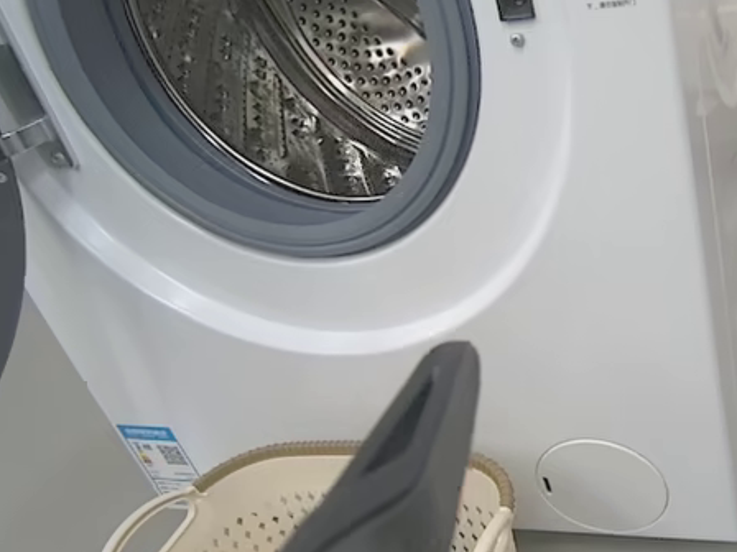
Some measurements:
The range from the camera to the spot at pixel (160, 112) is 68.6 cm.
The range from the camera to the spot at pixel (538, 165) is 50.6 cm.
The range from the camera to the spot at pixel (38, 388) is 126.9 cm.
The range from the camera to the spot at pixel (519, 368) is 58.7 cm.
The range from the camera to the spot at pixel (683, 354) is 51.2 cm.
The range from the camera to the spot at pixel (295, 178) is 69.0 cm.
